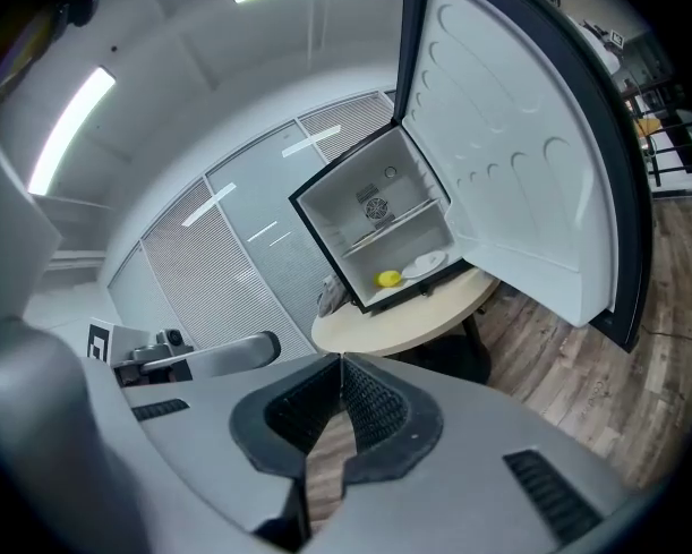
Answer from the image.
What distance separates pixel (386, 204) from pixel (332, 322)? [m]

0.530 m or so.

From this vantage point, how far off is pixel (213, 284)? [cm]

The camera is 142.3 cm from pixel (213, 284).

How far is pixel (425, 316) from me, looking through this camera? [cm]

40.6 cm.

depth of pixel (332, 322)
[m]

I'd estimate 0.723 m.

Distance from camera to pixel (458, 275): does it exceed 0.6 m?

No.

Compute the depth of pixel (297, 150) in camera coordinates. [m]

Looks like 1.371 m.

